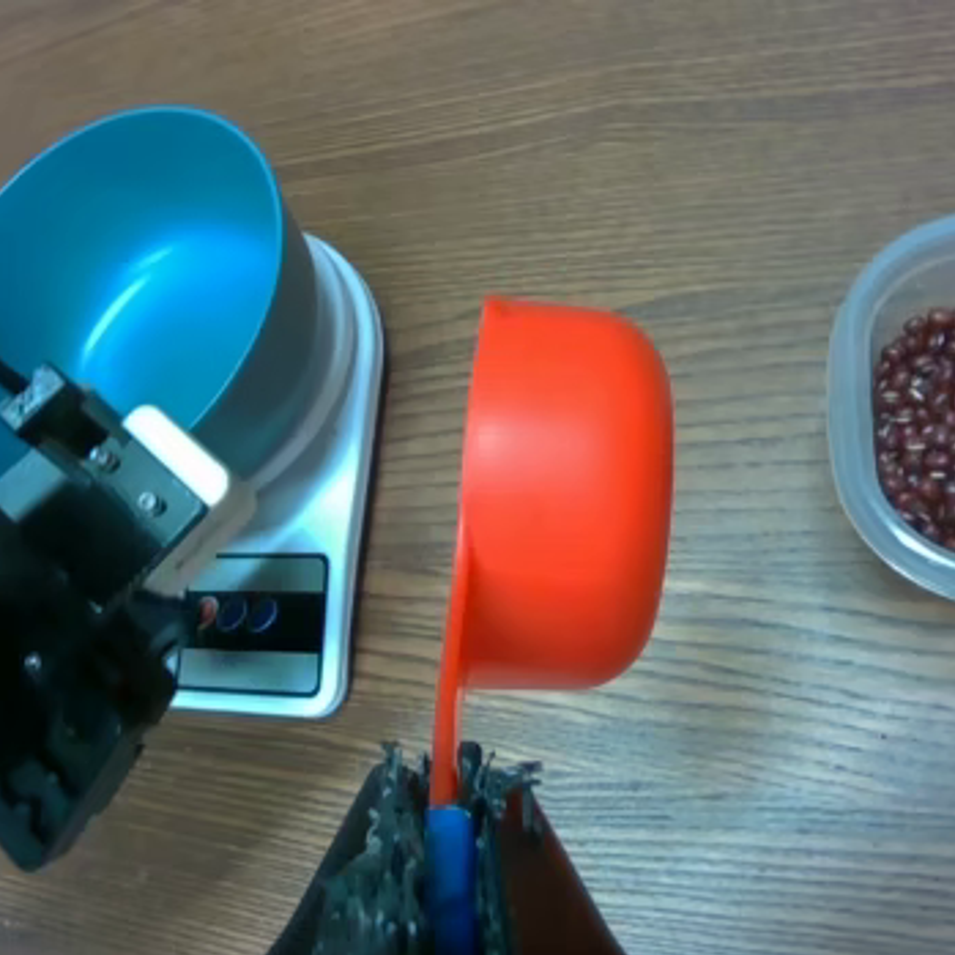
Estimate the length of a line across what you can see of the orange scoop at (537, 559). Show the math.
True size ≈ 2.5 cm
Edges: (458, 551), (662, 573)
Size in the image = √((662 - 458)² + (573 - 551)²) = 205 px
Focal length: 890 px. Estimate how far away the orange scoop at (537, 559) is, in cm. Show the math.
Depth = focal length × true size / size in the image = 890 × 2.5 / 205 = 10.9 cm
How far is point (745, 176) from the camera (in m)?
0.371
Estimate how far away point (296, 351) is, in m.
0.326
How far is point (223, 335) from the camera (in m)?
0.389
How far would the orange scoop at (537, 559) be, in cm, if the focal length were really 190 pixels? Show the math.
Depth = focal length × true size / size in the image = 190 × 2.5 / 205 = 2.3 cm
